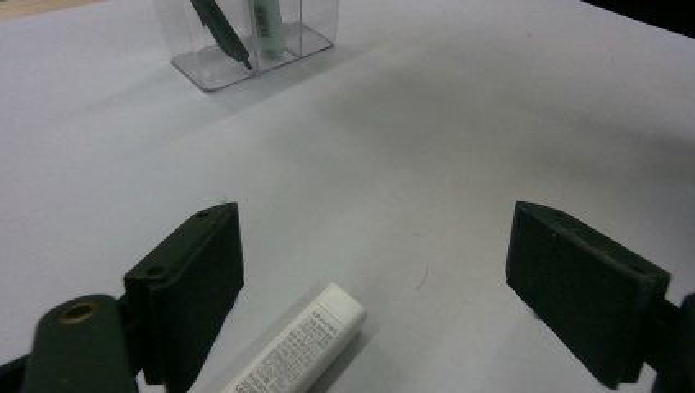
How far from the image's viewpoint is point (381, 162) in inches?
8.85

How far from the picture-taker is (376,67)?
0.980 feet

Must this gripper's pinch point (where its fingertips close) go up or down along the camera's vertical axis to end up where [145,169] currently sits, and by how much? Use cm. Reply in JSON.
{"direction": "up", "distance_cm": 2.3}

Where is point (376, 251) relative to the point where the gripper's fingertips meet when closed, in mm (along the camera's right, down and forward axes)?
(5, 20, 69)

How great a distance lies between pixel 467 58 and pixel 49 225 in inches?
13.07

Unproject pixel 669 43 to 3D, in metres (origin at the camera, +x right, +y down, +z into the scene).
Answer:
(0.362, -0.173, 0.397)

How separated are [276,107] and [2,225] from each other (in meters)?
0.16

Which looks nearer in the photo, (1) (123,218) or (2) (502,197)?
(1) (123,218)

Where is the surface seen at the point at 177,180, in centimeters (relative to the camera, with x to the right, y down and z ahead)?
(-9.5, -0.9, 19.8)

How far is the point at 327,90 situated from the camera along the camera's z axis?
270mm

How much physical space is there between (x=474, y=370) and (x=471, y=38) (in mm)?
318

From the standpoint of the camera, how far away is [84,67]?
25.9cm

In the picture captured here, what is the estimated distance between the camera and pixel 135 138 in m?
0.22

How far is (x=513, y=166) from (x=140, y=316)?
0.23 metres

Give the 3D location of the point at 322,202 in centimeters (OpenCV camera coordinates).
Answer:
(-1.4, 0.3, 19.9)

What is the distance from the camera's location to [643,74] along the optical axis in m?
0.34

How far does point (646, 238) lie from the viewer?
0.677 feet

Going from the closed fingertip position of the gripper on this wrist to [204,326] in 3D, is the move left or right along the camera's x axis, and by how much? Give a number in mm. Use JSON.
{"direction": "left", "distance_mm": 39}

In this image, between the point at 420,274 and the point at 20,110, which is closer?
the point at 420,274

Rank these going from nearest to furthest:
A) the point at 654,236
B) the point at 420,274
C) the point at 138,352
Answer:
the point at 138,352
the point at 420,274
the point at 654,236

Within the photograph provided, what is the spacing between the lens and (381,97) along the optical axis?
0.27 metres

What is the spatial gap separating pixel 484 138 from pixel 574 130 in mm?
79

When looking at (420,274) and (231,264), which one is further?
(420,274)

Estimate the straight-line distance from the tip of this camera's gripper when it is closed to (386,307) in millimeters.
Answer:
66

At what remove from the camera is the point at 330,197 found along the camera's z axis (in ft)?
0.66

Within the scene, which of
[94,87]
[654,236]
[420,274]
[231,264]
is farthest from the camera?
[94,87]

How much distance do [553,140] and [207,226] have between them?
260 mm
